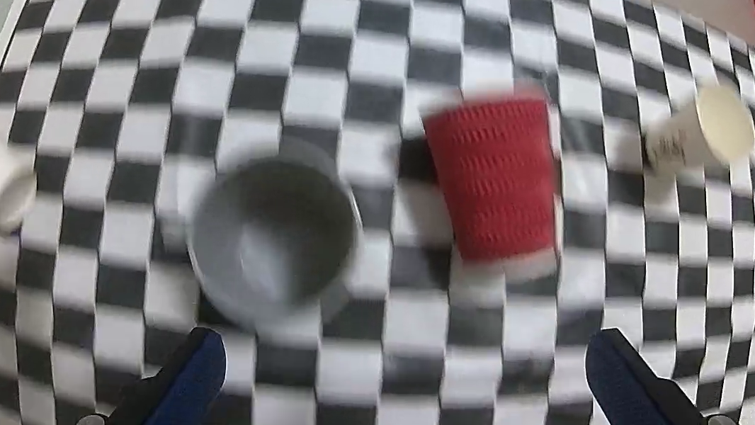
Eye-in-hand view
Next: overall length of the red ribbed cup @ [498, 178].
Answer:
I make the red ribbed cup @ [498, 178] about 4.3 inches.
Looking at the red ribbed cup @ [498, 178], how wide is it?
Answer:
roughly 3.0 inches
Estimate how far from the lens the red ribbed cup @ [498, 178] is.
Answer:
I'd say 9.9 inches.
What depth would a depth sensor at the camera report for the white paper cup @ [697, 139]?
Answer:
That's 11.0 inches.
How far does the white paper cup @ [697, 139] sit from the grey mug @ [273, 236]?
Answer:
~12.4 inches
